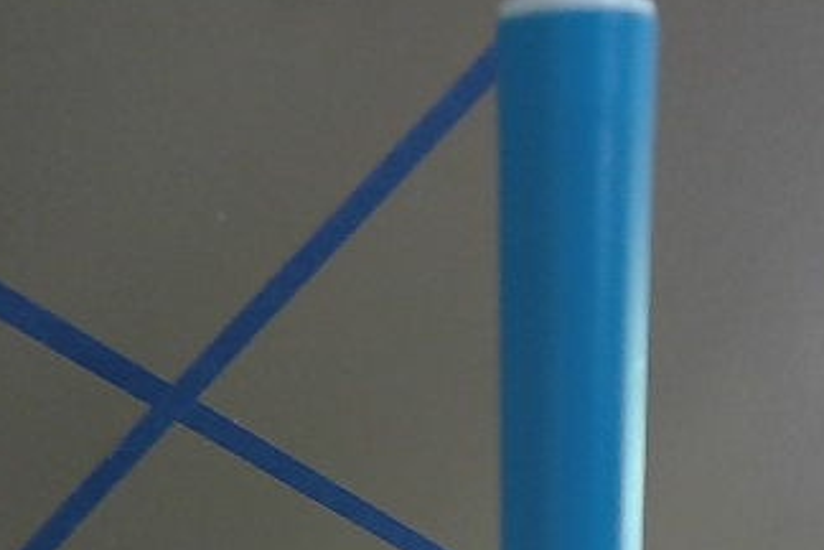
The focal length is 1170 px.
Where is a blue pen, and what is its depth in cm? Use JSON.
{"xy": [578, 21], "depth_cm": 9.0}
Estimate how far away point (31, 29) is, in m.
0.303
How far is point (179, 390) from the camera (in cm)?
38.4
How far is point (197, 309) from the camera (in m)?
0.369
